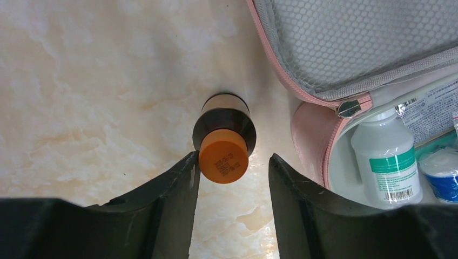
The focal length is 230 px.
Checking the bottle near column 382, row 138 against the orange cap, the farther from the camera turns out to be the bottle.
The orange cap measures 27 millimetres across.
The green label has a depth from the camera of 185 millimetres.
